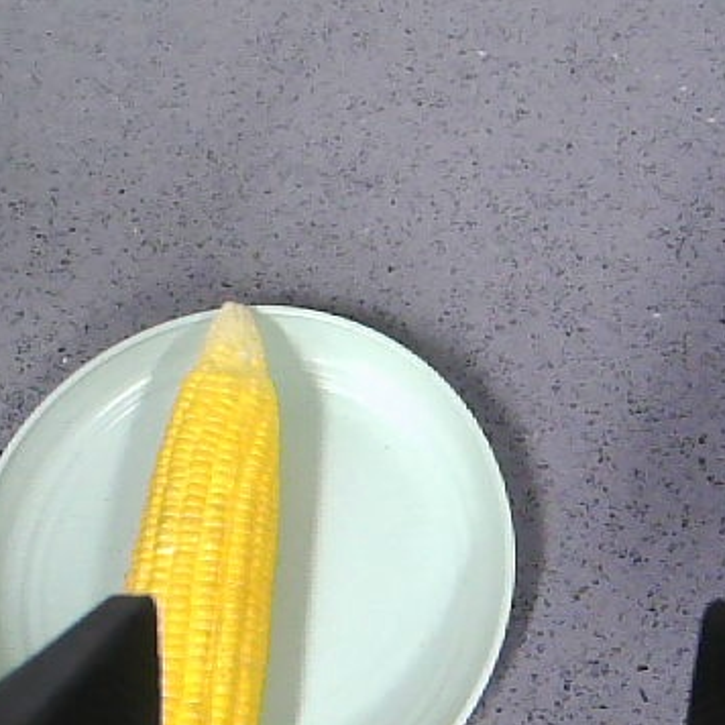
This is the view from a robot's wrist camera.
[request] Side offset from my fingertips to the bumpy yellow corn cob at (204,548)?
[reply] Centering the tool tip on the bumpy yellow corn cob at (204,548) calls for a sideways translation of 7.0cm to the left.
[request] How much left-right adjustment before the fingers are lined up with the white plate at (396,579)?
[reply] Measured left/right from the fingertips, the white plate at (396,579) sits 0.9cm to the left.
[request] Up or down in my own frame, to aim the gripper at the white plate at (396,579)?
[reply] For pointing at the white plate at (396,579), the required vertical shift in the end effector's frame is down.
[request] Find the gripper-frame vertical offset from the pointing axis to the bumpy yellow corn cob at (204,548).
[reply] For the arm to point straight at the bumpy yellow corn cob at (204,548), its up/down shift in the gripper frame is 8.7cm down.
